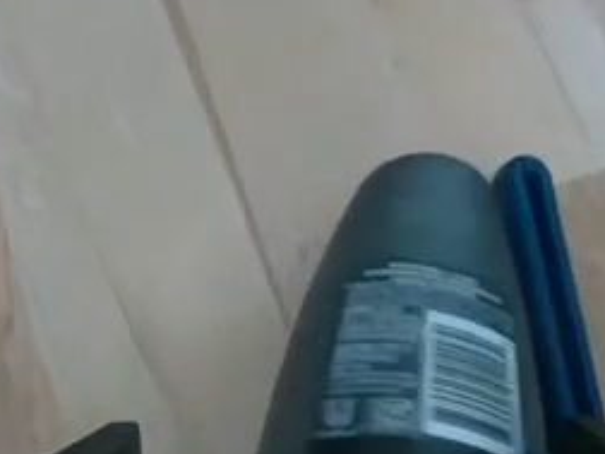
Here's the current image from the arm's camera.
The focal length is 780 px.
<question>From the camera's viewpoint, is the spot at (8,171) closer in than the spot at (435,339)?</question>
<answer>no</answer>
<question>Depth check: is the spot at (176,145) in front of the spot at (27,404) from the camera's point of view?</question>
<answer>no</answer>
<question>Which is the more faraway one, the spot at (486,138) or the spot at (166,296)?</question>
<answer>spot at (486,138)</answer>
